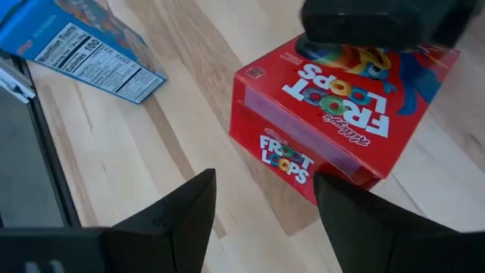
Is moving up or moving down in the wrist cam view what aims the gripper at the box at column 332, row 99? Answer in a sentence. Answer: To face the box at column 332, row 99 head-on, the arm should shift in its camera frame up.
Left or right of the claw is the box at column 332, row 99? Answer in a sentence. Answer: From the hand's current position, the box at column 332, row 99 is to the right.
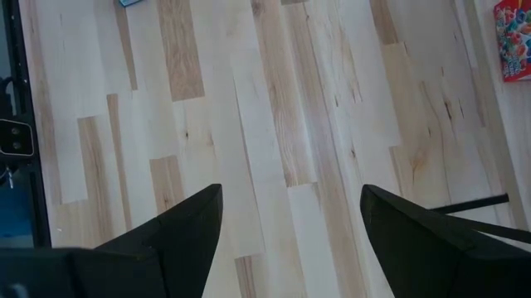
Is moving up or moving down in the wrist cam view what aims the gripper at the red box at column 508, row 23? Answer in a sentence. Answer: To face the red box at column 508, row 23 head-on, the arm should shift in its camera frame up.
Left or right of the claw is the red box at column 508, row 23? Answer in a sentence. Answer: From the hand's current position, the red box at column 508, row 23 is to the right.
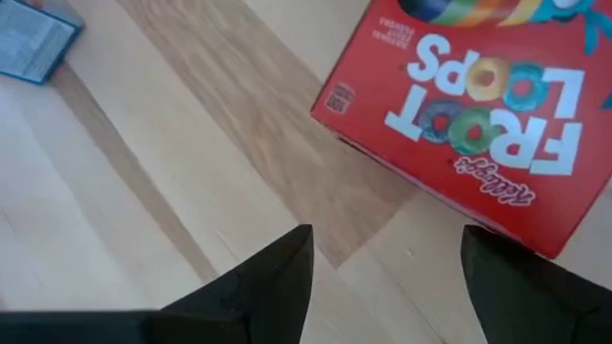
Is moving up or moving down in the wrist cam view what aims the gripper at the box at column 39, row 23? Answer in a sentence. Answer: To face the box at column 39, row 23 head-on, the arm should shift in its camera frame up.
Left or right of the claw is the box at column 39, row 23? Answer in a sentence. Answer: From the hand's current position, the box at column 39, row 23 is to the left.
